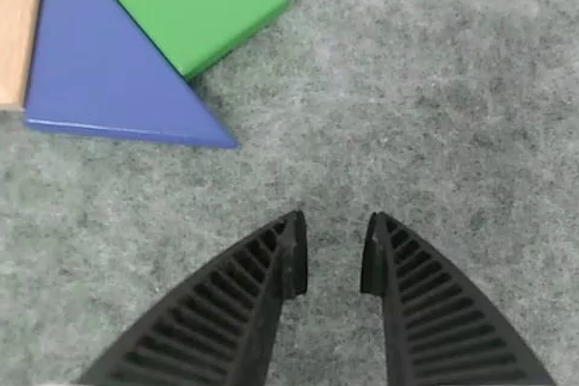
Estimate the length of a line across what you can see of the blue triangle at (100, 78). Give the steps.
Real size ≈ 3.2 cm
Edges: (40, 130), (148, 38)
Apparent size = sqrt((148 - 40)^2 + (130 - 38)^2) = 142 px
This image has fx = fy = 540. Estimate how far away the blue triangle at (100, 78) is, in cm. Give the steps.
Depth = focal length * real size / apparent size = 540 * 3.2 / 142 = 12.2 cm
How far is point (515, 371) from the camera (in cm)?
8.0
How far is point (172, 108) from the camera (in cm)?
13.0
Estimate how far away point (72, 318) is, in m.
0.130
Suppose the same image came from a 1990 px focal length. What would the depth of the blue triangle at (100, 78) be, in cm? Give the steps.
Depth = focal length * real size / apparent size = 1990 * 3.2 / 142 = 44.8 cm
